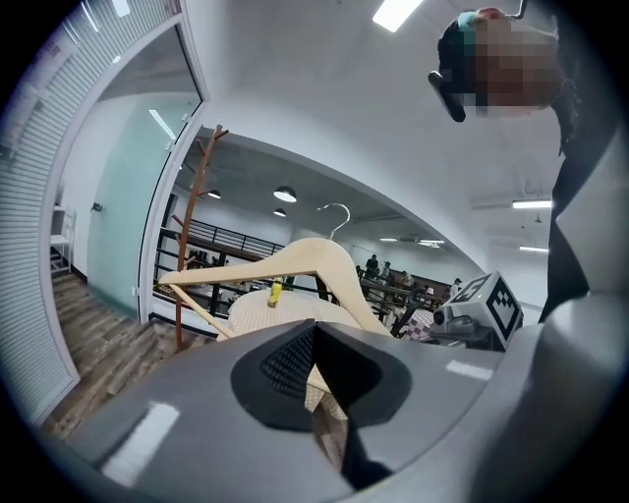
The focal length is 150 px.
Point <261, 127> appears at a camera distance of 4.5 ft.
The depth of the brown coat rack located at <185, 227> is 2.1 ft.
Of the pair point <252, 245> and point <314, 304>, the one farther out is point <252, 245>.
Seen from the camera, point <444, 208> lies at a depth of 8.2 ft.
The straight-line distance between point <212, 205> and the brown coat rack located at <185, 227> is 25.1 ft.
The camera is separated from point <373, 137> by 5.9 ft.
